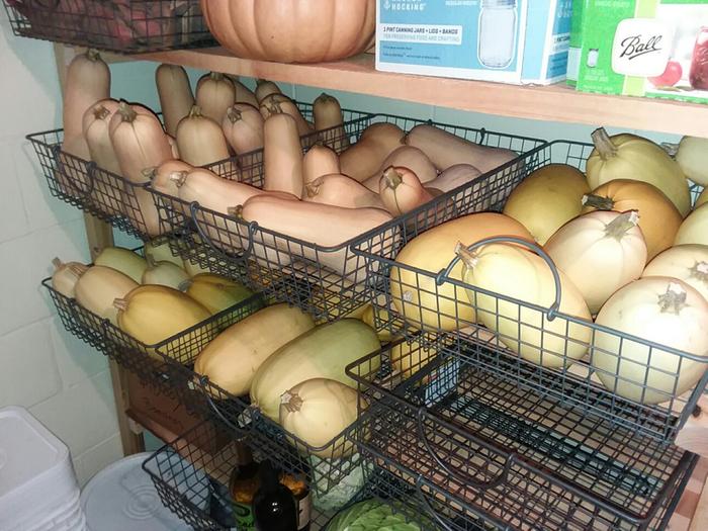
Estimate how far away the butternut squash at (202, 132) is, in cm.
100.8
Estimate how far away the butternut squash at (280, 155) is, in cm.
93.4
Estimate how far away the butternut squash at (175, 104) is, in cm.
116.6
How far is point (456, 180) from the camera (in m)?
0.887
